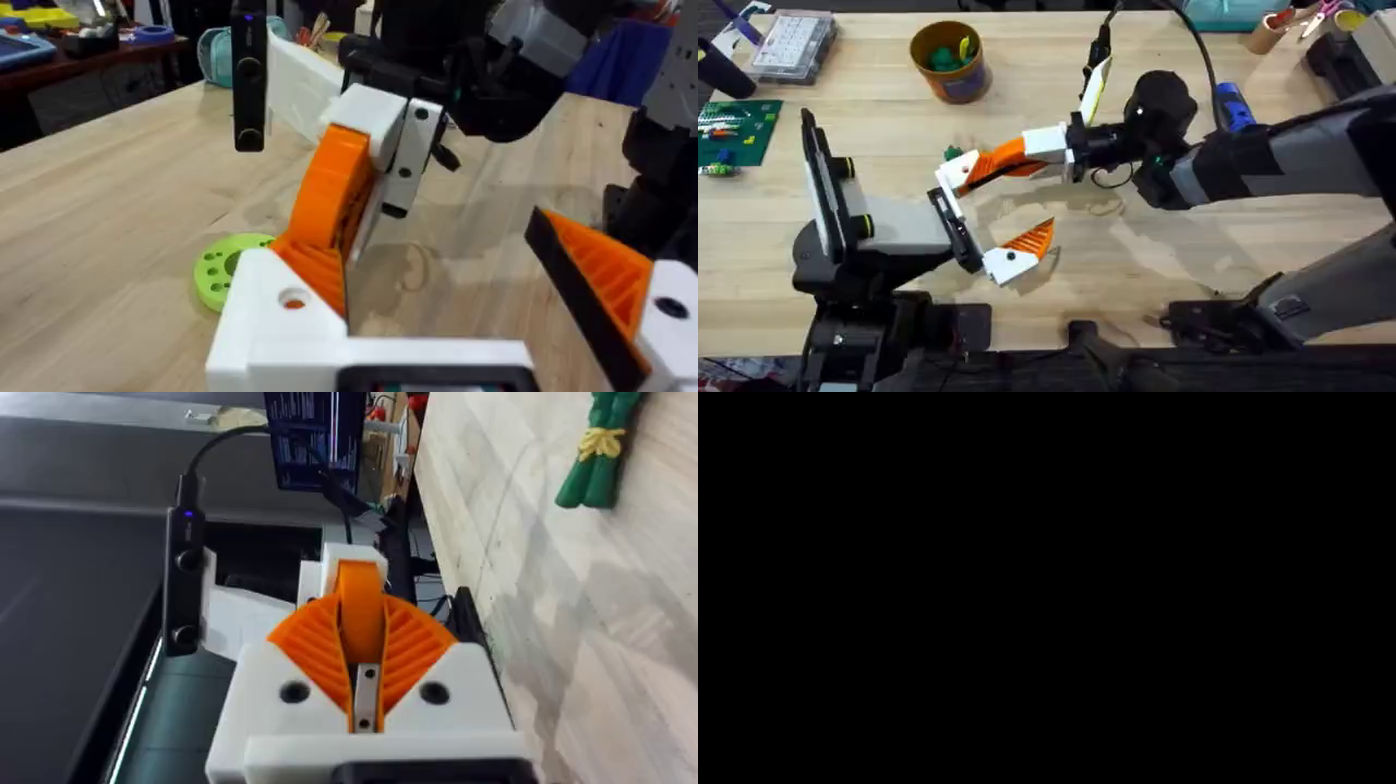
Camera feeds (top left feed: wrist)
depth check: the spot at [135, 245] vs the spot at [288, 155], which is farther The spot at [288, 155] lies farther out.
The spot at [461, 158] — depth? It's about 57.9 cm away.
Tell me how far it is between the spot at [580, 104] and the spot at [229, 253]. My estimate is 78.8 cm.
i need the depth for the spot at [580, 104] Close to 82.0 cm.
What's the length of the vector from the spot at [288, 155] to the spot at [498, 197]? approx 28.0 cm
